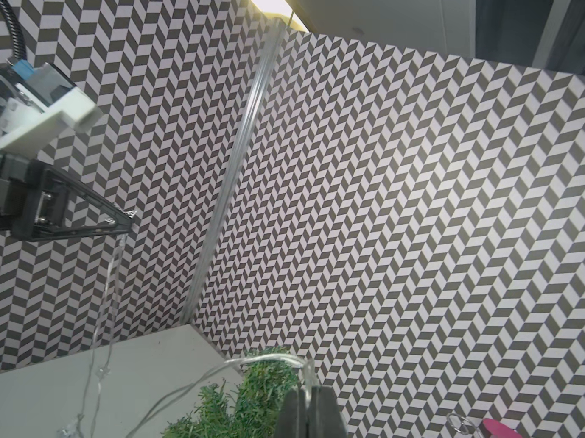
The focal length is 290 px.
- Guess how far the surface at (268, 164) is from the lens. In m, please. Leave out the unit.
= 0.834
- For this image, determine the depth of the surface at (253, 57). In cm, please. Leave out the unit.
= 83.9
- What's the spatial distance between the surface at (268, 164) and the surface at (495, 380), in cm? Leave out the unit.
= 69.4
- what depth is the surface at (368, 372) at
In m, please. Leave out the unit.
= 0.633
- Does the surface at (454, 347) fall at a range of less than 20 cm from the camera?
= nope
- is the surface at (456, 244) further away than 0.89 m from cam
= nope
